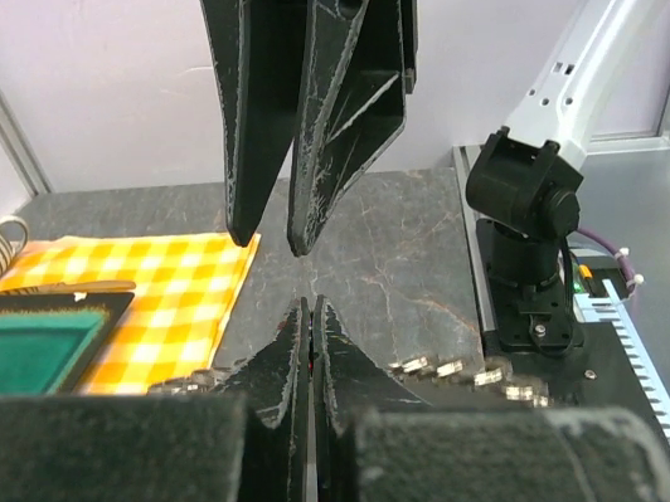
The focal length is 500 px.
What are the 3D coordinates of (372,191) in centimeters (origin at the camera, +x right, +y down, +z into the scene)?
(5.1, -8.2, 69.0)

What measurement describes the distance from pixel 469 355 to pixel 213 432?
0.439 metres

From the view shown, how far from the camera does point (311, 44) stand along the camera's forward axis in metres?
0.158

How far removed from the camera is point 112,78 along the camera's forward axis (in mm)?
743

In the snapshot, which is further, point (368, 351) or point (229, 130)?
point (368, 351)

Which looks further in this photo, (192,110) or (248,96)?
(192,110)

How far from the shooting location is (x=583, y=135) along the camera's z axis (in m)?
0.404

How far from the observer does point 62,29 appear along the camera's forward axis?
2.313 ft

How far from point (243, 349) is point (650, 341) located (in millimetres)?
365

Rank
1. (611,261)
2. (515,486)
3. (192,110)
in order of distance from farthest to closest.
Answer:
1. (192,110)
2. (611,261)
3. (515,486)

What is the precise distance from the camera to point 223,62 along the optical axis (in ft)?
0.555

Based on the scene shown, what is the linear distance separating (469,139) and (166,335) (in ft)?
1.703

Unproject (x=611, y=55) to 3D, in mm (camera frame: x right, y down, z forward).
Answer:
(216, -153, 388)

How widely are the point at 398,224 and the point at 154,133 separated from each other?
442mm

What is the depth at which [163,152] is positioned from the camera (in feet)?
2.668

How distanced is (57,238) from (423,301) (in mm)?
536

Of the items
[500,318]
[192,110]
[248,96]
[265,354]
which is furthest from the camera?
[192,110]

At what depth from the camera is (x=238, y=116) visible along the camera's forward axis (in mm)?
170

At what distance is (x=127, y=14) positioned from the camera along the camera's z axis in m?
0.683

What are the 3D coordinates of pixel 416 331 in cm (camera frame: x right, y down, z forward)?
(7.7, 7.7, 47.4)

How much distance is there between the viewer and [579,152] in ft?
1.341

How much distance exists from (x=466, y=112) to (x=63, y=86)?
24.62 inches

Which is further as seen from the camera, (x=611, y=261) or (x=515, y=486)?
(x=611, y=261)
